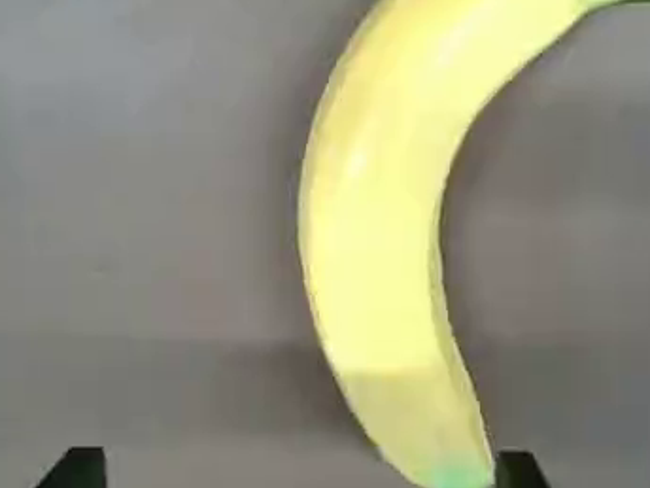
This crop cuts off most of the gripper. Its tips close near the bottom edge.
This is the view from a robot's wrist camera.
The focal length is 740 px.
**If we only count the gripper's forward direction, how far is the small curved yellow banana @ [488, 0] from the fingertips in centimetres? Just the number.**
4.3

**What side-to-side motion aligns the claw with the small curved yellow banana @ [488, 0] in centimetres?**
right by 4.4

